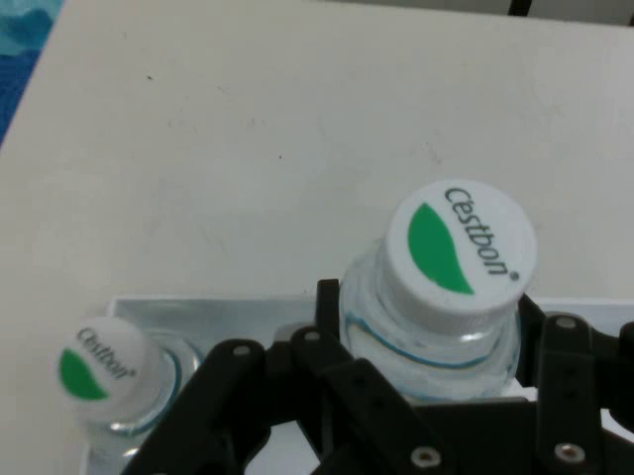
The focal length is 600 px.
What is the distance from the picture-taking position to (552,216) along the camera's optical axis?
42.3 centimetres

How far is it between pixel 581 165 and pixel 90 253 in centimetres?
35.7

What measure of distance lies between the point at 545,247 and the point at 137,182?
29.7 cm

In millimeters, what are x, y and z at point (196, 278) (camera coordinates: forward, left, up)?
(414, 84, -29)

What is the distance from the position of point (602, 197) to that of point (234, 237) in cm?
26.2

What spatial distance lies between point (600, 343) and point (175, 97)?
1.329ft

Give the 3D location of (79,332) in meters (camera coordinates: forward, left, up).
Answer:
(0.198, 0.078, -0.032)

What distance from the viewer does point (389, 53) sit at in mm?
493

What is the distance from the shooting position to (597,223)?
41.9cm

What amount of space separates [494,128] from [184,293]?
0.852 ft

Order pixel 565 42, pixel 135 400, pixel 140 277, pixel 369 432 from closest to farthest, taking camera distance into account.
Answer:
pixel 369 432 < pixel 135 400 < pixel 140 277 < pixel 565 42

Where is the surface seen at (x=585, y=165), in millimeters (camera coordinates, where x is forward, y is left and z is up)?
(439, -195, 52)

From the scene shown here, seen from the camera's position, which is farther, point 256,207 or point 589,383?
point 256,207

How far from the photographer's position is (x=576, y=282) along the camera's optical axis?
401 millimetres

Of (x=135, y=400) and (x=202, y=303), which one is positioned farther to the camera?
(x=202, y=303)

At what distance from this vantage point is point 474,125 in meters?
0.46

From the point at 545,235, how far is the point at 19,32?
524 millimetres

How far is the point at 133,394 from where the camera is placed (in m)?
0.19

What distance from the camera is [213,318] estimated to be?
1.118ft

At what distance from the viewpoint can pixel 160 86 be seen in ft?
1.60

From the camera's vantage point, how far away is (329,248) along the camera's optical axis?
419 millimetres

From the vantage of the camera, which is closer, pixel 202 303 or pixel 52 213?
pixel 202 303

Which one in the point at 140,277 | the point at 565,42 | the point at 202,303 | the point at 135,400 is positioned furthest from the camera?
the point at 565,42
